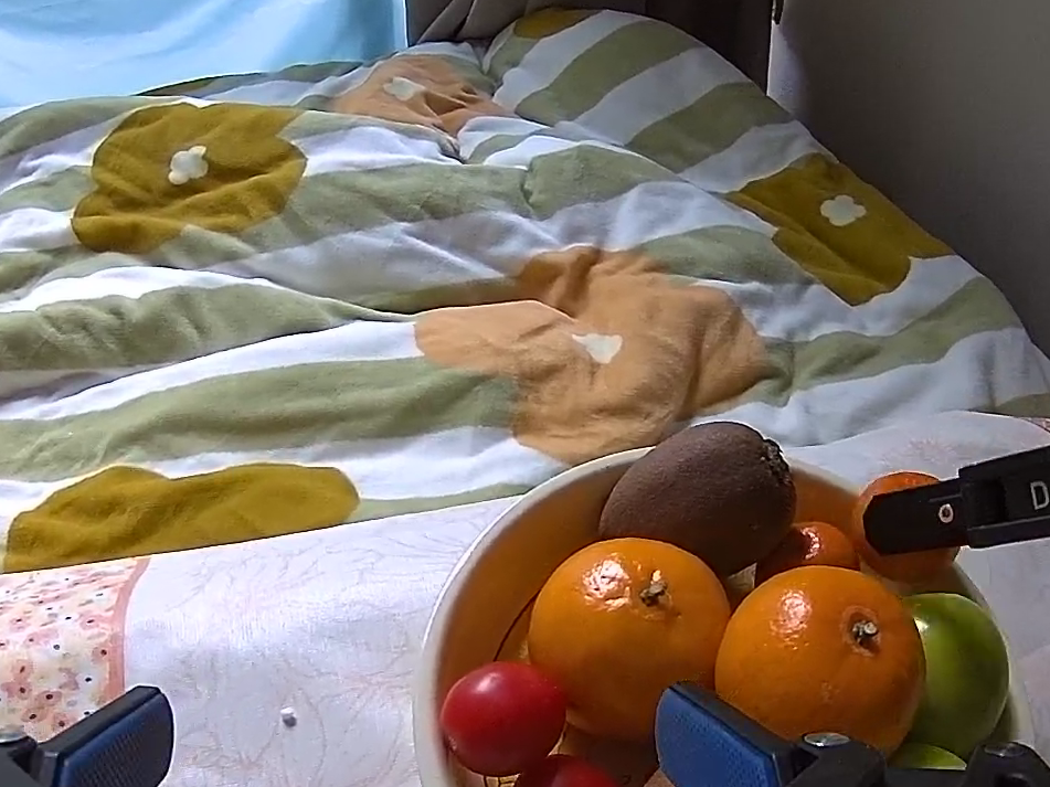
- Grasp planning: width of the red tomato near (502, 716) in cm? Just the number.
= 3.5
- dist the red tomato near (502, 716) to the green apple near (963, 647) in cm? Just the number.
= 14.2
